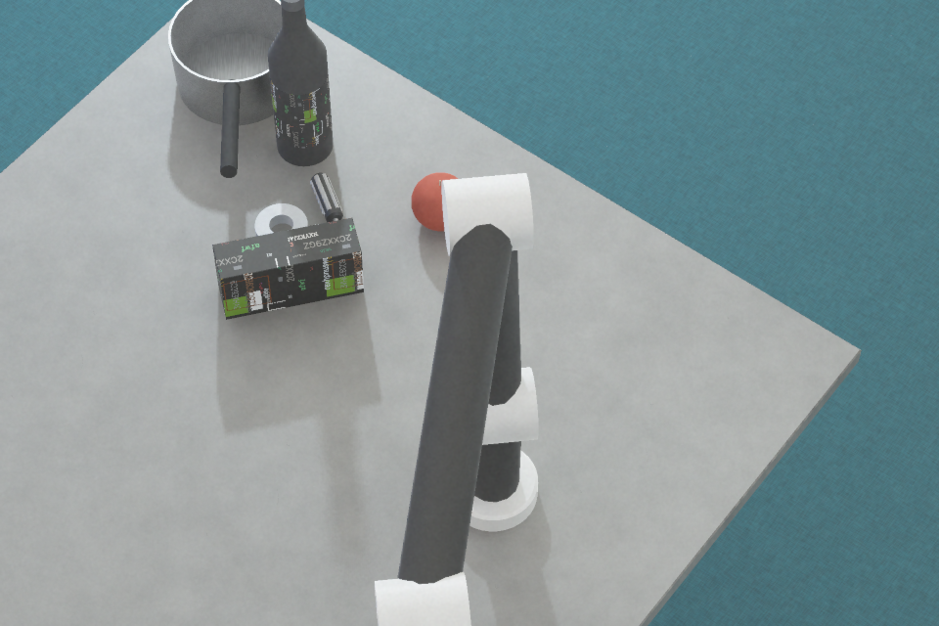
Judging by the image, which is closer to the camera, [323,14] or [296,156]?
[296,156]

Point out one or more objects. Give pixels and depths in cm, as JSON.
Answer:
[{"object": "pot", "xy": [225, 65], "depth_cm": 319.5}, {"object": "box", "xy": [289, 268], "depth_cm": 290.3}]

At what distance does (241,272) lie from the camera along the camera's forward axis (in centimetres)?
289.2

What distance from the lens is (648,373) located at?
9.578 ft

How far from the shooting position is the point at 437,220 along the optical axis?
3.00 m

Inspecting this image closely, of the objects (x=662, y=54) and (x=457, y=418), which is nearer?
(x=457, y=418)

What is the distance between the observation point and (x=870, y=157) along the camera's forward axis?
3917mm

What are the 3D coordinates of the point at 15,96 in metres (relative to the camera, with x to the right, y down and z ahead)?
(-0.782, -0.373, 3.984)

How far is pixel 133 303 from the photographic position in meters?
2.98

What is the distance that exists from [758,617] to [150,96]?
1.17 metres

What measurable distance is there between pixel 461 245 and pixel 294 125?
2.070 feet

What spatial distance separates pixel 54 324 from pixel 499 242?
0.75 m

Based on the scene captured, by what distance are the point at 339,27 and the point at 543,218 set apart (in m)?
1.14

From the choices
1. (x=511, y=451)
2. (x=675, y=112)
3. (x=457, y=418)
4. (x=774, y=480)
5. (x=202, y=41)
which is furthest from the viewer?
(x=675, y=112)

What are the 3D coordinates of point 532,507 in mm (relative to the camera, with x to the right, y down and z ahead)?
(76, 235, 2796)

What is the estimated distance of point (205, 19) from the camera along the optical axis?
3186mm

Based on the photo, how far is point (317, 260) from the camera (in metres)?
2.90

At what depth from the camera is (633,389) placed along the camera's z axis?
9.532 ft
